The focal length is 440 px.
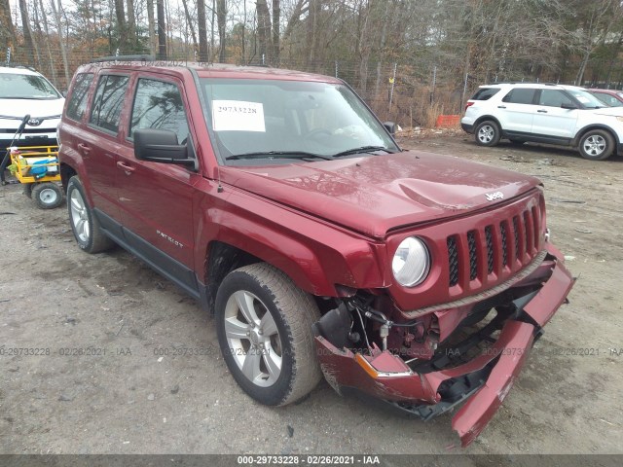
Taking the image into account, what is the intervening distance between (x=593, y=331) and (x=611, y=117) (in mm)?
9656

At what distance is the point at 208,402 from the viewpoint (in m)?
2.70

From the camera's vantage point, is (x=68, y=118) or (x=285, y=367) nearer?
(x=285, y=367)

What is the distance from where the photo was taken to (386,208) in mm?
2094

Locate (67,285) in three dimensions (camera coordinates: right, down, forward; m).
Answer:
(-2.28, 0.49, 4.14)

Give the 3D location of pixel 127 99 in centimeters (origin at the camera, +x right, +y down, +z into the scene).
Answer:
(-150, -109, 360)

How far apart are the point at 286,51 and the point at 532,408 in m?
17.8

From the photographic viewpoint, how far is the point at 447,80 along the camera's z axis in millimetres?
20500

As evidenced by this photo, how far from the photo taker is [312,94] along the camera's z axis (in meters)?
3.50

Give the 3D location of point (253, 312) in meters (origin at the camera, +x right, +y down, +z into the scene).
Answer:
(-0.34, 0.46, 2.57)

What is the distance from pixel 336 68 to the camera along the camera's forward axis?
629 inches

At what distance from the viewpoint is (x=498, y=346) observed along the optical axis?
7.75ft

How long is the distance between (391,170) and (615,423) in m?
1.98

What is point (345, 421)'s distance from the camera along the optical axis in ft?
8.43

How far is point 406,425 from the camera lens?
8.37ft

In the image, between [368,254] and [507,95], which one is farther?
[507,95]

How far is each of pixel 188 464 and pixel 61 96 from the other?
9290 millimetres

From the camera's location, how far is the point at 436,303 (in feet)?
6.90

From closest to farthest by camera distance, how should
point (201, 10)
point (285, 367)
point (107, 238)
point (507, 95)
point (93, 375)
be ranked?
point (285, 367) < point (93, 375) < point (107, 238) < point (507, 95) < point (201, 10)

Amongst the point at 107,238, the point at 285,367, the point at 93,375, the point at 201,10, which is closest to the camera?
the point at 285,367

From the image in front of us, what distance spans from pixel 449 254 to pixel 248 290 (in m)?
1.09

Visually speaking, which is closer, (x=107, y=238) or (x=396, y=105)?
(x=107, y=238)

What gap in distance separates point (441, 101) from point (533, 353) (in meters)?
17.6
